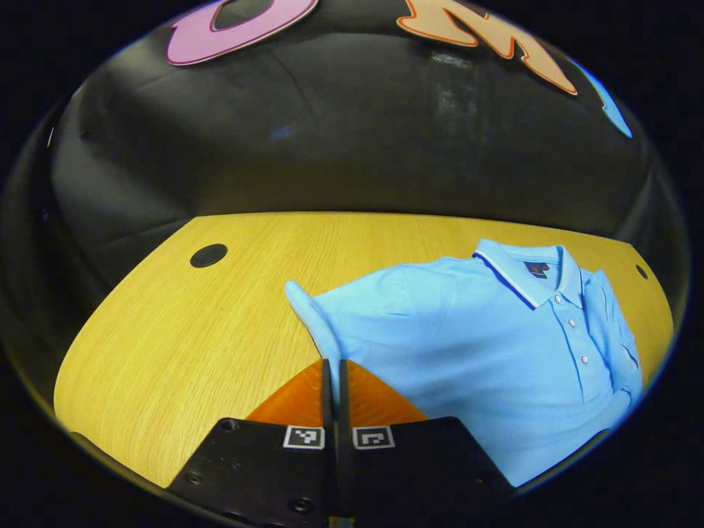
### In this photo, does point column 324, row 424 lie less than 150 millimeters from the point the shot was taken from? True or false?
True.

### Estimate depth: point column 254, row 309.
About 183 millimeters.

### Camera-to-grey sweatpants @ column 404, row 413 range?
No grey sweatpants visible.

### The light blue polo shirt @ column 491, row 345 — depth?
About 146 millimeters.

